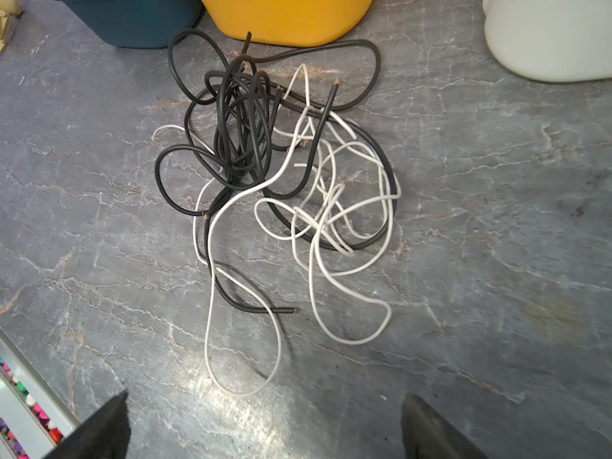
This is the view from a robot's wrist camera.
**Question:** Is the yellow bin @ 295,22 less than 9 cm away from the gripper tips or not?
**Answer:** no

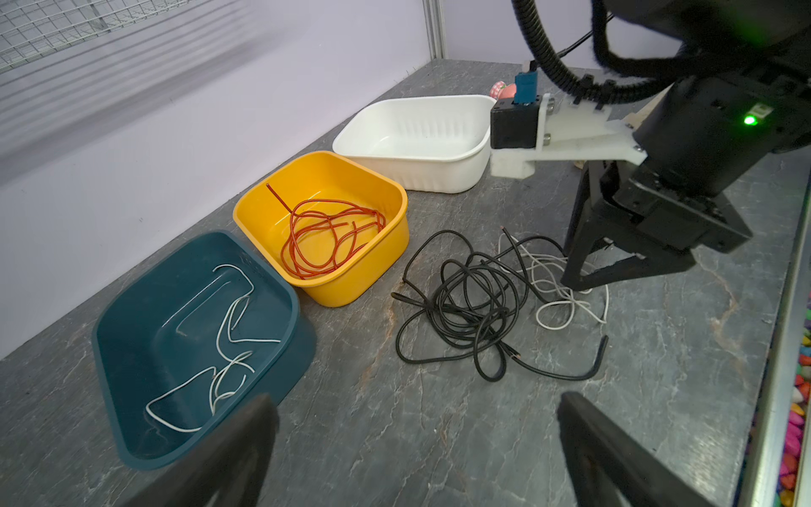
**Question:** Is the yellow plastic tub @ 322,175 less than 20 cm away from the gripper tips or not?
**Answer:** no

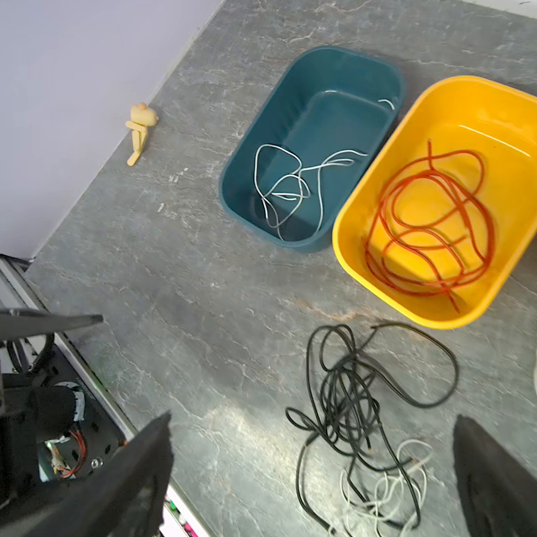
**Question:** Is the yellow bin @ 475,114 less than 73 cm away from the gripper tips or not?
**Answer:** yes

